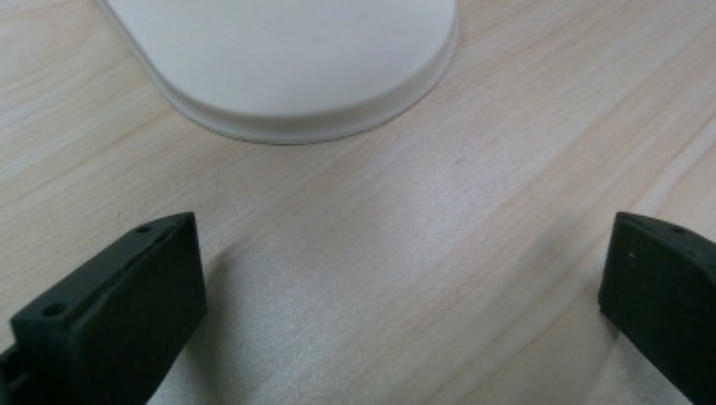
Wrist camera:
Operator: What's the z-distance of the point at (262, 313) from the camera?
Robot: It's about 9.7 cm away.
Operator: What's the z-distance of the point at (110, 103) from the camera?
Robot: It's about 13.1 cm away.
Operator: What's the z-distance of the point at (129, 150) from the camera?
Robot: It's about 12.1 cm away.
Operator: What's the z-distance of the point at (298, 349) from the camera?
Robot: It's about 9.6 cm away.
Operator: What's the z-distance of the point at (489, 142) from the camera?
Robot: It's about 12.1 cm away.
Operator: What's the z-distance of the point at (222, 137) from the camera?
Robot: It's about 12.4 cm away.
